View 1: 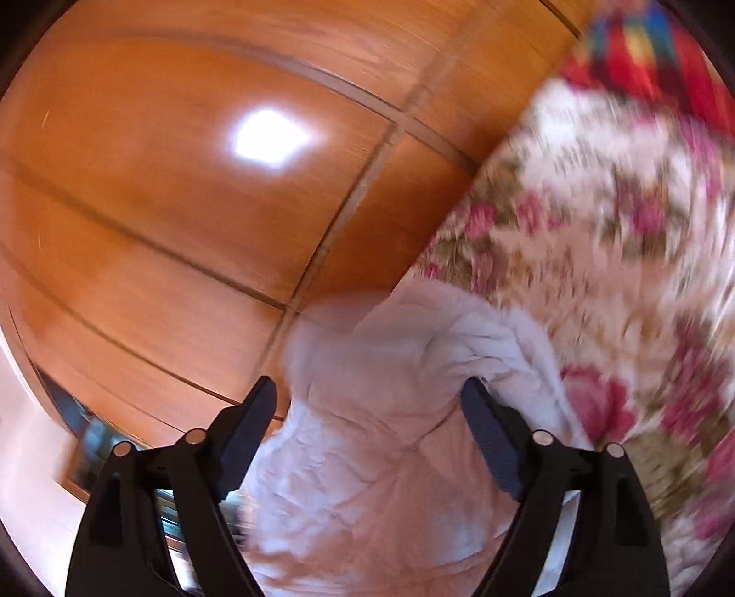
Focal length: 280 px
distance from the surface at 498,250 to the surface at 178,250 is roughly 51.2 centimeters
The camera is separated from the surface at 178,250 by 43.8 centimeters.
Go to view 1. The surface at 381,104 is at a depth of 33.0 centimeters.
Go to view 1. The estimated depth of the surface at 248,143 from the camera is 34.9 centimeters.
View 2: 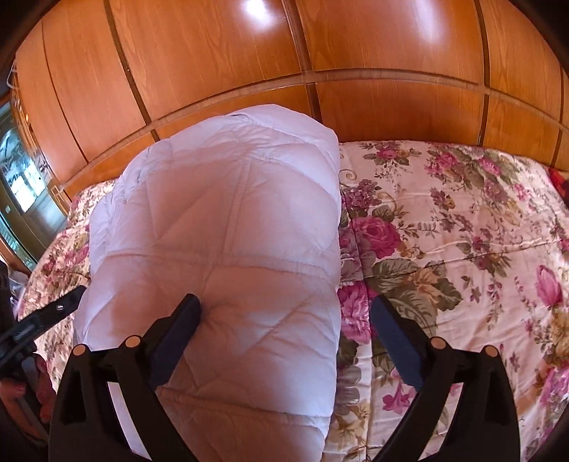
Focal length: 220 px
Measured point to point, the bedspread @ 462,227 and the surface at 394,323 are 21.7 centimeters apart.
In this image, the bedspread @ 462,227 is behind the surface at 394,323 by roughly 12.3 centimeters.
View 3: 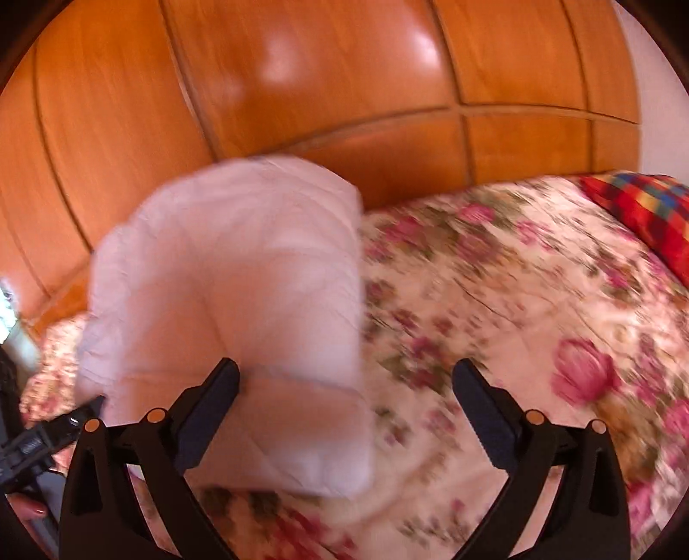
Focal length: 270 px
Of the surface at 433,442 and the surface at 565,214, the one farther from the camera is the surface at 565,214.
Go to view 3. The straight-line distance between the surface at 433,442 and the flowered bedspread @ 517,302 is 11.5 centimeters.
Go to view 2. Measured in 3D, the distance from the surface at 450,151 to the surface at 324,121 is 25.0 centimeters.
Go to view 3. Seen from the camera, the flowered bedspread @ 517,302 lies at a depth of 16.1 centimeters.
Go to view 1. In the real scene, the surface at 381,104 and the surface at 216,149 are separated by 25.7 centimeters, point to point.
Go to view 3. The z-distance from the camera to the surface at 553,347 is 12.4 centimeters.
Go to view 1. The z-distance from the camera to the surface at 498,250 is 26.0 centimeters.
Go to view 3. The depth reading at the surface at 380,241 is 27.1 centimeters.
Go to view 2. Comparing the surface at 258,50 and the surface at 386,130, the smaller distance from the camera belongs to the surface at 258,50.
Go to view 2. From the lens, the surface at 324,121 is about 37.8 centimeters away.
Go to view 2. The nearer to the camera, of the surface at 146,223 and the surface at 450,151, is the surface at 146,223.
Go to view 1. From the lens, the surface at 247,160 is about 36.4 centimeters away.
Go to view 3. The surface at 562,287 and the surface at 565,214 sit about 14.0 centimeters from each other.
